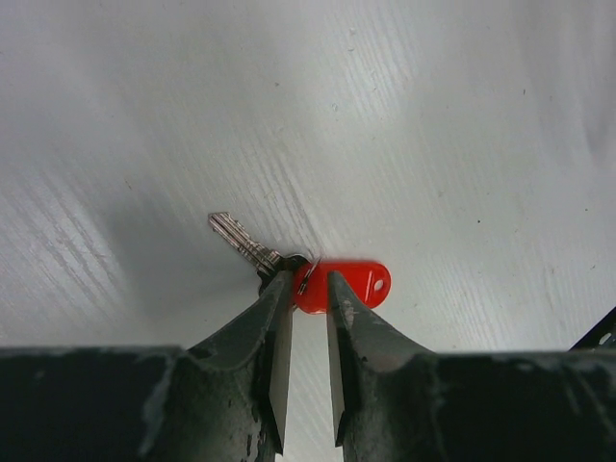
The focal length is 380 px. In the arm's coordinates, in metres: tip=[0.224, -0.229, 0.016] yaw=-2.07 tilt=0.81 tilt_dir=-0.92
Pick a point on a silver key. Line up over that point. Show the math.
Silver key: pixel (264, 259)
Where the gripper would land: (303, 275)
Gap right in the picture ≈ -0.016 m
Gap up in the picture ≈ 0.008 m
Picture right, in the arm's axes = (cos(yaw), sin(yaw)) = (cos(-2.07), sin(-2.07)) = (-0.479, -0.878)
Picture up, in the arm's axes = (-sin(yaw), cos(yaw)) = (0.878, -0.479)
Move = gap right · picture right + gap up · picture up = -0.016 · (-0.479, -0.878) + 0.008 · (0.878, -0.479) = (0.015, 0.010) m
Target = tip + move = (0.224, -0.229) + (0.015, 0.010) = (0.239, -0.219) m
Length of the move = √(0.015² + 0.010²) = 0.018 m
Lined up before the move (within 0.02 m)? 0.018 < 0.02, so yes
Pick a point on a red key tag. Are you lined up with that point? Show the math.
Red key tag: pixel (369, 278)
Where the gripper would land: (303, 275)
Gap right in the picture ≈ 0.031 m
Gap up in the picture ≈ -0.005 m
Picture right, in the arm's axes = (cos(yaw), sin(yaw)) = (cos(-2.07), sin(-2.07)) = (-0.479, -0.878)
Picture up, in the arm's axes = (-sin(yaw), cos(yaw)) = (0.878, -0.479)
Move = gap right · picture right + gap up · picture up = 0.031 · (-0.479, -0.878) + (-0.005) · (0.878, -0.479) = (-0.019, -0.025) m
Target = tip + move = (0.224, -0.229) + (-0.019, -0.025) = (0.205, -0.254) m
Length of the move = √((-0.019)² + (-0.025)²) = 0.031 m
Lined up (within 0.02 m)? 0.031 ≥ 0.02, so no
